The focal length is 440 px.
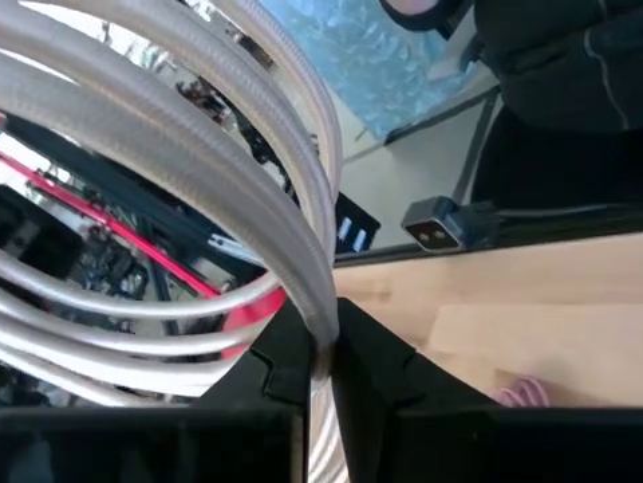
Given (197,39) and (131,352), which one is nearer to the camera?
(197,39)

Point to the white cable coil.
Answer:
[125, 201]

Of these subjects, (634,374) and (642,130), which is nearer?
(634,374)

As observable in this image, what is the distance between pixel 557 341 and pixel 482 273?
96mm

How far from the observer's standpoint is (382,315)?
17.93 inches

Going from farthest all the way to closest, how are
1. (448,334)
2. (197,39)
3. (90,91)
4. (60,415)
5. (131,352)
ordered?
(448,334) → (131,352) → (197,39) → (90,91) → (60,415)

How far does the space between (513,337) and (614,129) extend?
386mm

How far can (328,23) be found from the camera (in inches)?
86.36

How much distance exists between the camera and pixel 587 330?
0.938 ft

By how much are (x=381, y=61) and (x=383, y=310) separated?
202.9 centimetres

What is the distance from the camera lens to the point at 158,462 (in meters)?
0.034

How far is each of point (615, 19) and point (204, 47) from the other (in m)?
0.557

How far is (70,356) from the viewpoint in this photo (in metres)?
0.110

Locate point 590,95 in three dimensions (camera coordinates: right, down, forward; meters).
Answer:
(0.324, -0.176, 0.551)

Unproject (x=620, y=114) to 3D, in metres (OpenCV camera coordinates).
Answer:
(0.355, -0.151, 0.543)

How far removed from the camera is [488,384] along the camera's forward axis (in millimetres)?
317

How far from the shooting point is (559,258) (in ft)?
1.095

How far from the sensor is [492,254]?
386 millimetres
